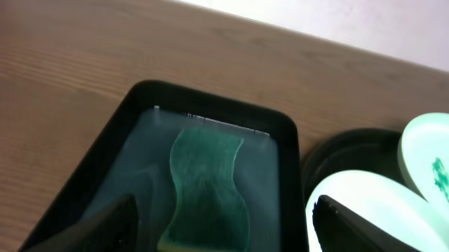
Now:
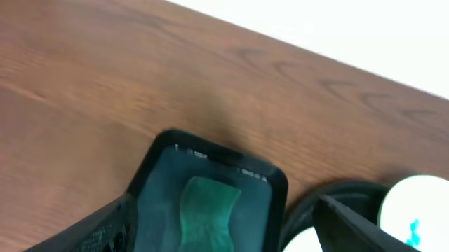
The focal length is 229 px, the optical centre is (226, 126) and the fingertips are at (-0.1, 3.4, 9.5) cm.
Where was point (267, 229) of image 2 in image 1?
[281, 184]
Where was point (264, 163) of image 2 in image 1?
[265, 110]
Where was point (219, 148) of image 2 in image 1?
[208, 98]
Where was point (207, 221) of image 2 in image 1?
[207, 172]
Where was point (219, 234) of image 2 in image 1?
[225, 189]
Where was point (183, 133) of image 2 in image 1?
[164, 84]
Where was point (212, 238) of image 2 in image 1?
[216, 191]
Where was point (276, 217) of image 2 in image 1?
[292, 166]
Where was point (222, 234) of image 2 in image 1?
[228, 188]
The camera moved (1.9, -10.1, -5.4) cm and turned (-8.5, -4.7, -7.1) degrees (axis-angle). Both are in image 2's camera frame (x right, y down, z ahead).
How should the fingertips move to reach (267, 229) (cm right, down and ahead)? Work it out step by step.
In image 1: (281, 184)
Lens distortion: small
Corrected for the turn = (281, 184) rotated by (8.5, 4.7, 7.1) degrees = (294, 157)
Shift in y = 157 - 229 = -72 px
Pixels from centre = 157 - 126 = 31 px
Depth = (focal length * move down - pixels from centre * move ahead) / shift = (229 * (-10.1) - 31 * (-5.4)) / (-72) = (-2312.9 - (-167.4)) / (-72) = -2145.5 / (-72) = 29.8 cm
Right of the camera: about 5.4 cm
Down from the camera: about 13.5 cm
Offset = (right, down, depth) - fingertips = (5.4, 13.5, 29.8) - (-0.1, 3.4, 9.5) = (5.5, 10.1, 20.3) cm
Would the fingertips close on that exact spot? no
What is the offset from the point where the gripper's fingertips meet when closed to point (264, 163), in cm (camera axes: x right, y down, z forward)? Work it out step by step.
In image 1: (265, 110)
Lens distortion: small
Corrected for the turn = (265, 110) rotated by (8.5, 4.7, 7.1) degrees = (290, 81)
Shift in y = 81 - 163 = -82 px
Pixels from centre = 81 - 126 = -45 px
Depth = (focal length * move down - pixels from centre * move ahead) / shift = (229 * (-10.1) - (-45) * (-5.4)) / (-82) = (-2312.9 - 243) / (-82) = -2555.9 / (-82) = 31.2 cm
Right of the camera = (x - centre x) * depth / focal length = (264 - 226) * 31.2 / 229 = 5.2 cm
Down from the camera = (y - centre y) * depth / focal length = (163 - 126) * 31.2 / 229 = 5.0 cm
Offset = (right, down, depth) - fingertips = (5.2, 5.0, 31.2) - (-0.1, 3.4, 9.5) = (5.3, 1.6, 21.7) cm
Would the fingertips close on that exact spot? no
